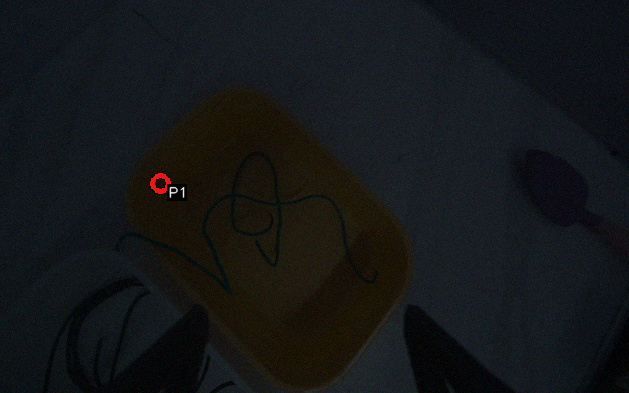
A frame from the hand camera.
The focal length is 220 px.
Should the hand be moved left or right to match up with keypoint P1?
left
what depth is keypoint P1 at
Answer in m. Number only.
0.216
